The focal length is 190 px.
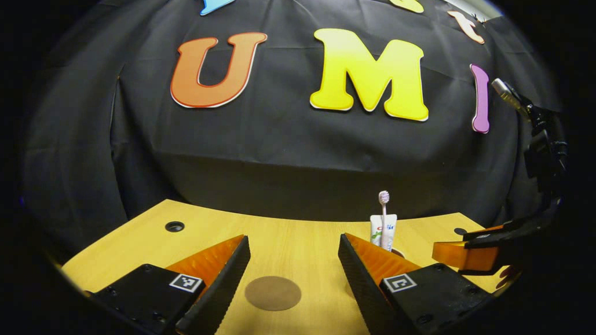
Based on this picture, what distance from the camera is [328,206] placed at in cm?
49.9

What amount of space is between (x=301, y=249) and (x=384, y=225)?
0.187 m

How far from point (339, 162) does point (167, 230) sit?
473mm

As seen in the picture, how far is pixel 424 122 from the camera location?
1.494ft

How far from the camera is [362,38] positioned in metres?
0.416

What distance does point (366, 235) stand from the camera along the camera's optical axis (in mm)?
414

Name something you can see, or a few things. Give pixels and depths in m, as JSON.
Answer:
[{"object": "coaster", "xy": [273, 293], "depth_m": 0.218}]

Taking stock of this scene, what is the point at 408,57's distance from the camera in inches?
16.14

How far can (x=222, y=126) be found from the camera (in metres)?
0.467

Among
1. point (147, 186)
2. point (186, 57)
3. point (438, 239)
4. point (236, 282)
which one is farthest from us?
point (147, 186)

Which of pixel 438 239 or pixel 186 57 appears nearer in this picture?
pixel 438 239

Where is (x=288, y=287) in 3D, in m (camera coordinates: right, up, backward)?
(-0.016, -0.219, -0.234)

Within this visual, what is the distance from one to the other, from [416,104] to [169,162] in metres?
0.792

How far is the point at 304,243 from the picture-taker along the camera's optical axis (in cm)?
37.1

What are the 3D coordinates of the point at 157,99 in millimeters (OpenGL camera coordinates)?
(-466, 246, -433)

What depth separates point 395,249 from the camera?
0.342 meters

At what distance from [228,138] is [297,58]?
33.5 centimetres

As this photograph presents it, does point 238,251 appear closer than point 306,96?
Yes
